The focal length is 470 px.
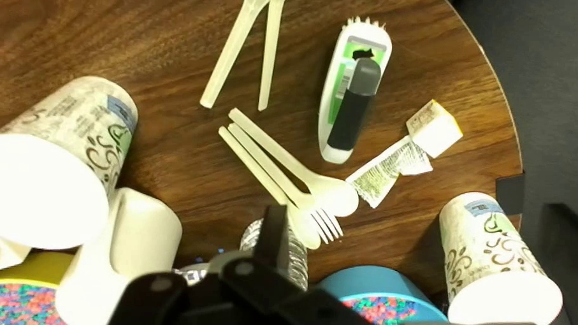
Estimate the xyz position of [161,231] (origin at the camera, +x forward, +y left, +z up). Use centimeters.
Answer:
(43.0, 11.3, -6.2)

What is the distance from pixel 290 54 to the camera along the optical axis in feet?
1.189

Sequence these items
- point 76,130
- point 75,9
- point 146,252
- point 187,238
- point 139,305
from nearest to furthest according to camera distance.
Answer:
1. point 139,305
2. point 76,130
3. point 75,9
4. point 146,252
5. point 187,238

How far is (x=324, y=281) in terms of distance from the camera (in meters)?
0.500

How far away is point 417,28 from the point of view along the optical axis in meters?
0.348

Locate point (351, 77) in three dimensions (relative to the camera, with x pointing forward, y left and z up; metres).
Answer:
(0.337, -0.046, 0.062)

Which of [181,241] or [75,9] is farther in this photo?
[181,241]

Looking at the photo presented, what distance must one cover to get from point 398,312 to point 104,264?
28.6cm

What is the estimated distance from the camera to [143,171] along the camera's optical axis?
1.414 ft

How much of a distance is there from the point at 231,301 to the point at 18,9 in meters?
0.329

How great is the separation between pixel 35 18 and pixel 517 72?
104.9 centimetres

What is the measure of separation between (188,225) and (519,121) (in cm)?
98.5

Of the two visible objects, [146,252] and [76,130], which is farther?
[146,252]

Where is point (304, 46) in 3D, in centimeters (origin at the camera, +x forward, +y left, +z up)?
(35.9, -1.2, 8.9)

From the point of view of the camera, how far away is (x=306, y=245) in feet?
1.440

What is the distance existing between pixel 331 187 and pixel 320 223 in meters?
0.043

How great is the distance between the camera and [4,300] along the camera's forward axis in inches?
18.65

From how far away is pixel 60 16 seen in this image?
13.88 inches

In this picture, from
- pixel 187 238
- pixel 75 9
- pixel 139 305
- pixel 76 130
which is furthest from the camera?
pixel 187 238

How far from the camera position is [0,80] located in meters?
0.383

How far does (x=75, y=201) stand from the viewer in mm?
303

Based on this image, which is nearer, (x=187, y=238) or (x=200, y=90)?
(x=200, y=90)

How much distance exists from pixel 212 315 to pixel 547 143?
1.282 metres
